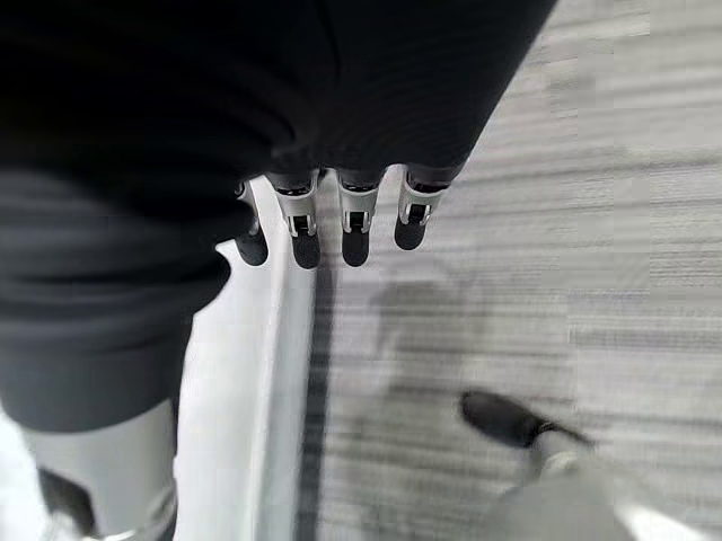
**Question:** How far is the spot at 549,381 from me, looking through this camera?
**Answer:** 53.0 cm

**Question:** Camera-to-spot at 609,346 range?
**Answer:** 51.2 cm

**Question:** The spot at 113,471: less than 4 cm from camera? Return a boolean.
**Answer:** false

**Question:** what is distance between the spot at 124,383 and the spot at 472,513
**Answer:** 62.1 cm

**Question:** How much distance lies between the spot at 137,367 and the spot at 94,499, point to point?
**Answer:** 3.2 cm

